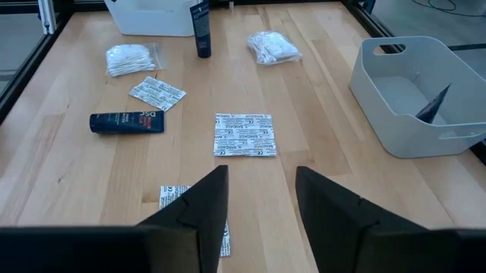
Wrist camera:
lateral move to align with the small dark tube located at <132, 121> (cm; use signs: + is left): 17.4
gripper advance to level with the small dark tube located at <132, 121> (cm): 25.8
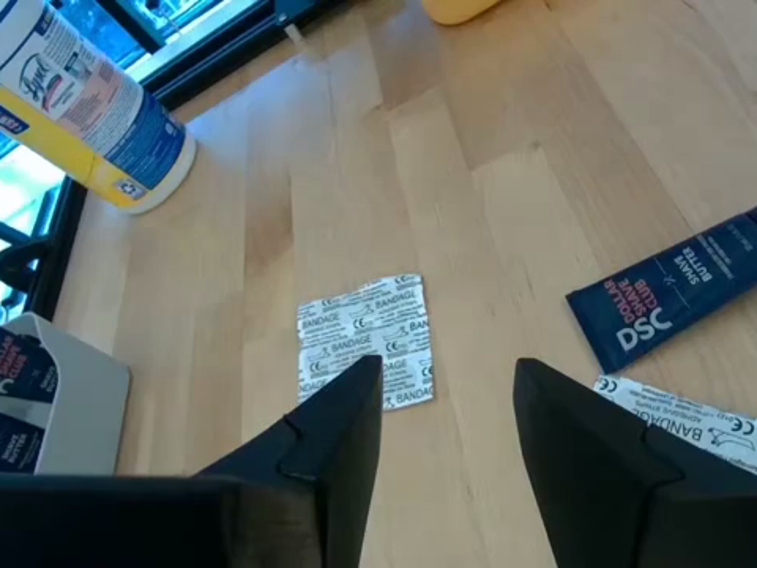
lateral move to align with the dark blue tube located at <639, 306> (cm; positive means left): -9.9
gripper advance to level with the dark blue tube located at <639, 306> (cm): 12.1
